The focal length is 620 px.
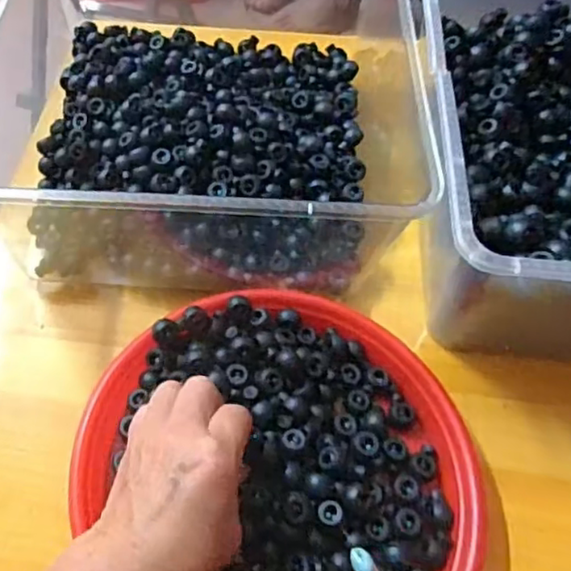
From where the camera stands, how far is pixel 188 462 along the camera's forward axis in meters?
0.326

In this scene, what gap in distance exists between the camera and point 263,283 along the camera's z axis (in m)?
0.463

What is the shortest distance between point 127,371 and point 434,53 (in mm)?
294

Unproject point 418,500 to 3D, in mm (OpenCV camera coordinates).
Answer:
(75, 127, 404)

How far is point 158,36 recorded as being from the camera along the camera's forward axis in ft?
1.805

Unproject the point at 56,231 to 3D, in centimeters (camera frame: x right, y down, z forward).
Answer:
(-18.1, -4.2, 46.6)

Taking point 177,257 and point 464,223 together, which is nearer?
point 464,223

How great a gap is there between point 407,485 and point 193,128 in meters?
0.289

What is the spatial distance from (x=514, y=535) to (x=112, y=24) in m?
0.519

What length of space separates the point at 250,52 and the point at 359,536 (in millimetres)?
404

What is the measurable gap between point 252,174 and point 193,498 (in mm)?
244

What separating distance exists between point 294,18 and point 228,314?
1.152 metres

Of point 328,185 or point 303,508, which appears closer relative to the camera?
point 303,508

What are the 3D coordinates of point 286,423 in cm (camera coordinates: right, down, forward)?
(-0.3, 8.6, 40.7)

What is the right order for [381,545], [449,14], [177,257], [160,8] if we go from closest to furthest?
[381,545]
[177,257]
[449,14]
[160,8]

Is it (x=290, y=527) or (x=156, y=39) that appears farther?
(x=156, y=39)

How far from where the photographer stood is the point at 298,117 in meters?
0.525

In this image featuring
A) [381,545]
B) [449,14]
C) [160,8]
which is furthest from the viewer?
[160,8]

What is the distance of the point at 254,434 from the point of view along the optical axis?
1.311 ft

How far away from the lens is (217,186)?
1.498ft

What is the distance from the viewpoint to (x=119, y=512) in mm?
320

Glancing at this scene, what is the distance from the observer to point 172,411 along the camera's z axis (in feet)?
1.164

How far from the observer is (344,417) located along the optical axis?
0.428 metres
